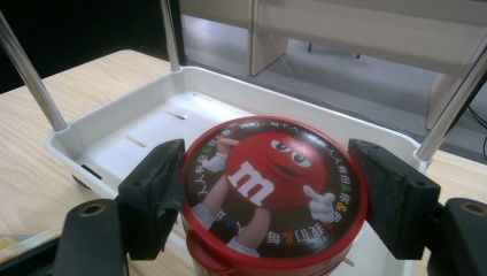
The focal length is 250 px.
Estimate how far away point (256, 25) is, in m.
1.57
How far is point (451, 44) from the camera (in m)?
1.15
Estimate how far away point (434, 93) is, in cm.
153.5
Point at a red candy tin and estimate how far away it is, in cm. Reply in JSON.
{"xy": [275, 211], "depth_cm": 7.6}
